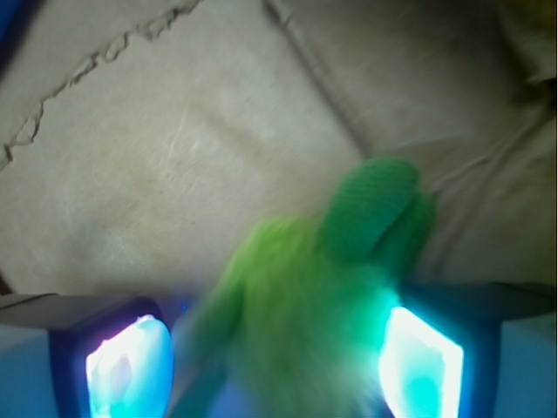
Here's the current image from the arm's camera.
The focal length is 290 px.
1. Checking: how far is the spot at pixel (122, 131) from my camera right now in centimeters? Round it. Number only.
7
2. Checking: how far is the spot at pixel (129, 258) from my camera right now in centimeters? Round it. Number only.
8
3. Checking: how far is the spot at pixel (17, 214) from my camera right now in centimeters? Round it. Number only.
7
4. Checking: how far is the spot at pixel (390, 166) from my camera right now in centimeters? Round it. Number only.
7
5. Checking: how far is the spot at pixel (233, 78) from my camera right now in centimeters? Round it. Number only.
7
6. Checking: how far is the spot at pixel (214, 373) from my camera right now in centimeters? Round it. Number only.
7
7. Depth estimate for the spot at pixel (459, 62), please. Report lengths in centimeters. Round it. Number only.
7
